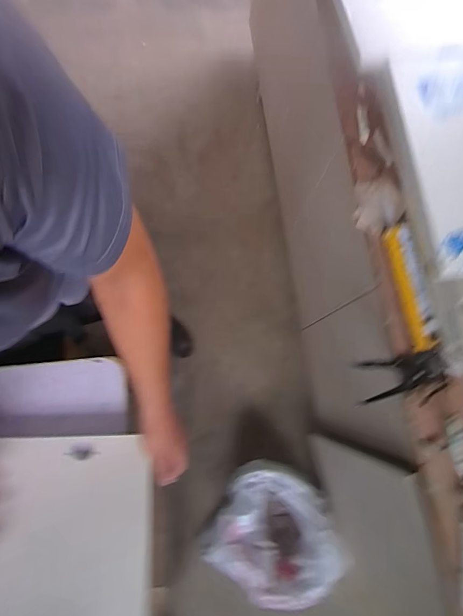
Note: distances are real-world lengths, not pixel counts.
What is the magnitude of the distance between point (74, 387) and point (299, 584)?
1991mm

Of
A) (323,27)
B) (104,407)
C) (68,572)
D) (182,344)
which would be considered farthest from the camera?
(323,27)

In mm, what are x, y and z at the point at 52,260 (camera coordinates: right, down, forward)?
(-139, -36, 272)

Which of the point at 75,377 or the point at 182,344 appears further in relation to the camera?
the point at 182,344

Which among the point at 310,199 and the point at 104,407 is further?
the point at 310,199

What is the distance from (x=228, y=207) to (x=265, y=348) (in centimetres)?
79.6

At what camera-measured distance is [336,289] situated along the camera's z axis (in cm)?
174.7

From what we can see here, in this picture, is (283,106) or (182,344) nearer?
(182,344)

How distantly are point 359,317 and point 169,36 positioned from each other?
6.604 ft

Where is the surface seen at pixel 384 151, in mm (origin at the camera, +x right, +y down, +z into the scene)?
(368, -375, 843)

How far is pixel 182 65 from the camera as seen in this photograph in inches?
80.18

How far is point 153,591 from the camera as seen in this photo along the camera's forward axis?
5.297ft

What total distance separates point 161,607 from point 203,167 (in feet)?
6.936

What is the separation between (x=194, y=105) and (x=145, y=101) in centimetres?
28.5

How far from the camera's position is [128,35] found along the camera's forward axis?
201.4 cm

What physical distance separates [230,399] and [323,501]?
630mm

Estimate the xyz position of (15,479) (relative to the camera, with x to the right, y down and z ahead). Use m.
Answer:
(-0.391, 0.312, 0.638)

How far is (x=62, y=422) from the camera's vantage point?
0.686 meters

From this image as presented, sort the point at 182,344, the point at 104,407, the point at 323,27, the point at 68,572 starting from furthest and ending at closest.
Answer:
the point at 323,27 > the point at 182,344 > the point at 68,572 > the point at 104,407

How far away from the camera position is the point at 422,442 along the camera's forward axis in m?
0.705

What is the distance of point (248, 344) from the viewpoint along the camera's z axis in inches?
68.18

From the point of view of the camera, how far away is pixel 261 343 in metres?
1.721

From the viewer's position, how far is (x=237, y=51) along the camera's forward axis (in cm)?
197.8
